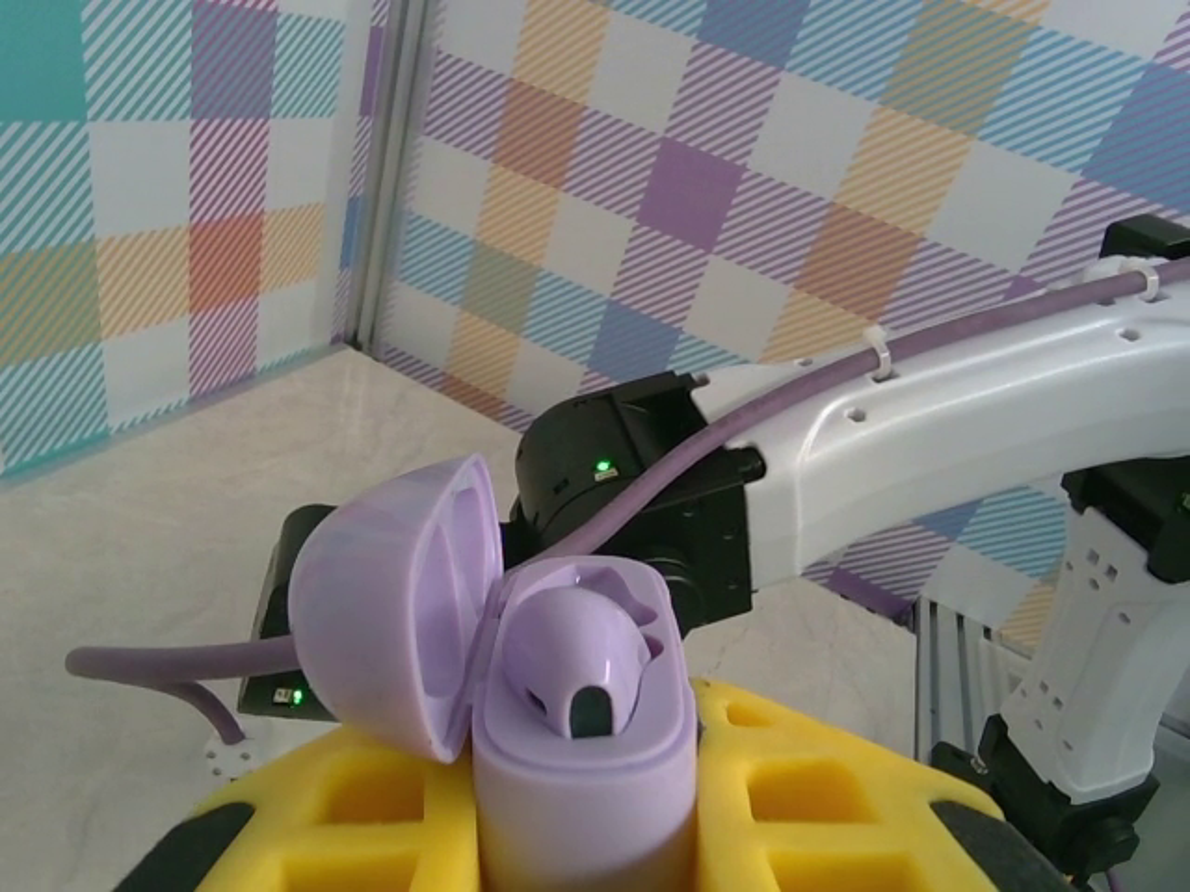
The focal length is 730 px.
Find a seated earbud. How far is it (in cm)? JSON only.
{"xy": [577, 651], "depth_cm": 6.1}
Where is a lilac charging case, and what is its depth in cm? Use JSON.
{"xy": [402, 595], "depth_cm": 5.9}
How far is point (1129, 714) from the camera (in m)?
0.376
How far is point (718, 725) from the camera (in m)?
0.072
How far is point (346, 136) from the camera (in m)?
0.774
